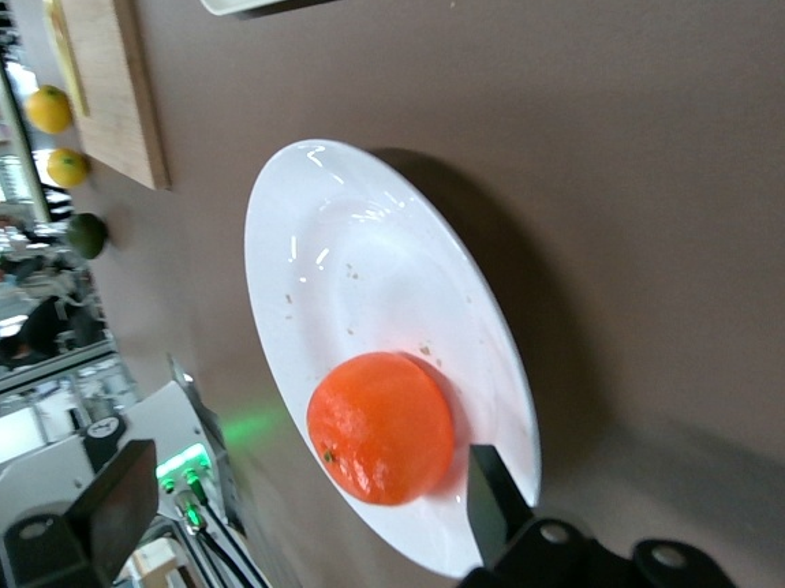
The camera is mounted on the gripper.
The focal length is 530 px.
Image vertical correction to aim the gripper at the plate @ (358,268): Up.
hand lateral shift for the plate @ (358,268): Right 1.5 centimeters.
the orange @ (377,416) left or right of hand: Right.
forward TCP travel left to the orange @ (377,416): 5.9 centimeters.
